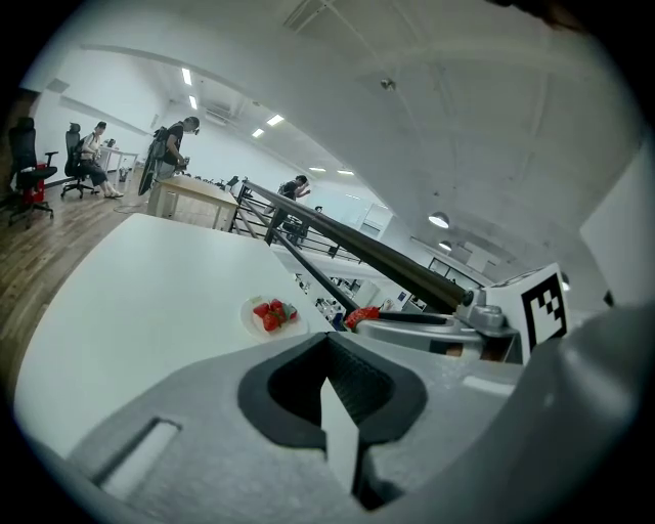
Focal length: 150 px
[request] I'm trying to tell which is farther from the camera, the plate or the surface at (339, 147).
[reply] The surface at (339, 147).
[request] Estimate depth: the surface at (395, 334).
[reply] About 11.2 cm.
